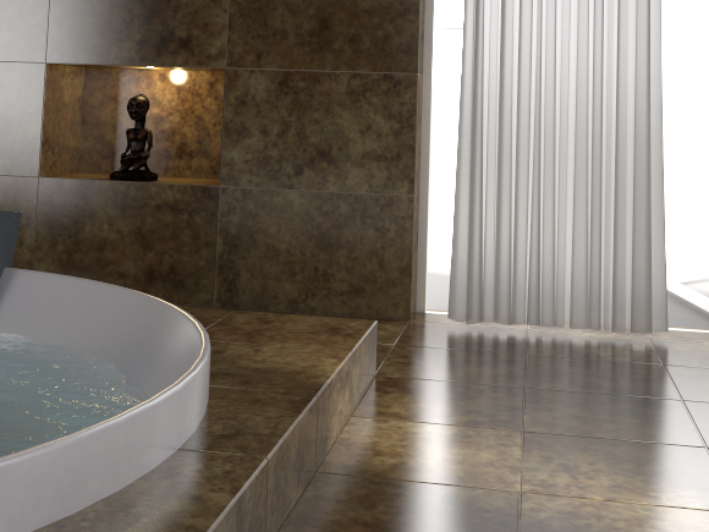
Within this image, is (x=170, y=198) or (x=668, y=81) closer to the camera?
(x=170, y=198)

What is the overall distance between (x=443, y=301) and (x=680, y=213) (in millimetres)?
918

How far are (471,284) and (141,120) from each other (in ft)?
3.79

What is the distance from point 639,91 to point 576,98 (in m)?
0.17

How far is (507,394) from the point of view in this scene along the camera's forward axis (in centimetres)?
240

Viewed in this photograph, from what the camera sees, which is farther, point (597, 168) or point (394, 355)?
point (597, 168)

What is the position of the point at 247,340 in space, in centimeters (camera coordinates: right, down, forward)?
(-22, 14, 224)

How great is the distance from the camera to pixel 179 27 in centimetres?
318

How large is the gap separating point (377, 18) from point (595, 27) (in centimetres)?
64

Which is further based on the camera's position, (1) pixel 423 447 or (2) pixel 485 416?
(2) pixel 485 416

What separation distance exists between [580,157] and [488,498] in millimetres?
1422

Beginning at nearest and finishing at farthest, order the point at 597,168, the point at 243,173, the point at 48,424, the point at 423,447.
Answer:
1. the point at 48,424
2. the point at 423,447
3. the point at 597,168
4. the point at 243,173

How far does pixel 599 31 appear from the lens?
2.92m

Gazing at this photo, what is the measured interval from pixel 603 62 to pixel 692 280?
3.46 ft

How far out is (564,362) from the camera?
107 inches

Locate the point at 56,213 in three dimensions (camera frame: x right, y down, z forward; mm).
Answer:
(-921, -163, 3318)

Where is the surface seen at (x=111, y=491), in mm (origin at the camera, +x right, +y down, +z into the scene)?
(-293, 262, 1371)

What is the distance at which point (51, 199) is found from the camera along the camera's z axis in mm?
3315

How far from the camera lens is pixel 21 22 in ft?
10.7

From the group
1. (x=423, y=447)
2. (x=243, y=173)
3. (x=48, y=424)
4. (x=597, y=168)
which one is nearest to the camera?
(x=48, y=424)

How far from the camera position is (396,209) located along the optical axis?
10.3 ft

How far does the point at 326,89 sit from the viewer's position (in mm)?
3124

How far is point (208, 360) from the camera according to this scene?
1.73m
